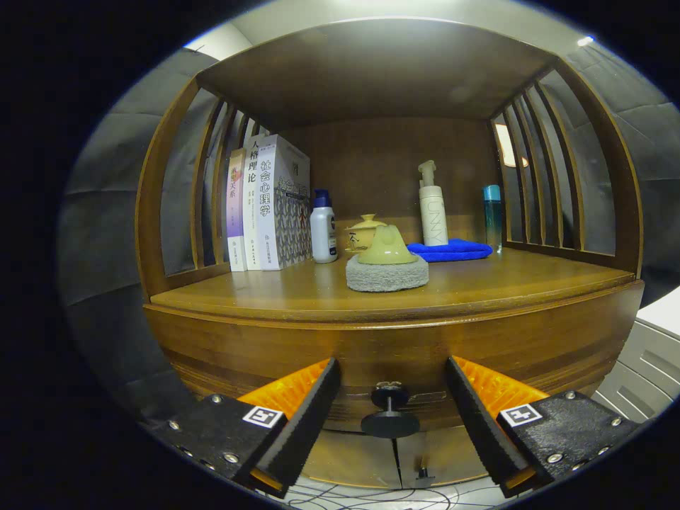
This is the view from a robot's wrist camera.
What's the distance from my viewpoint to the surface at (411, 105)?
a. 38.8 cm b. 69.1 cm
a

Can you tell how far the bench at (299, 287) is from the camera?
a. 40.3 cm b. 71.1 cm c. 22.8 cm
c

Next: the blue cap at (321, 198) or the folded blue cloth at (452, 249), which is closer to the camera?
a. the blue cap b. the folded blue cloth
b

For this image, determine the depth of the small yellow-green lidded cup at (363, 232).
a. 10.9 cm b. 5.9 cm c. 20.2 cm d. 37.2 cm
d

Hey, which is nearer the camera, the surface at (545, 193) or the surface at (557, 183)?
a. the surface at (545, 193) b. the surface at (557, 183)
b

So how much further back is the surface at (482, 247) than the surface at (426, 329), then?
a. 16.1 cm b. 11.2 cm c. 7.7 cm
a

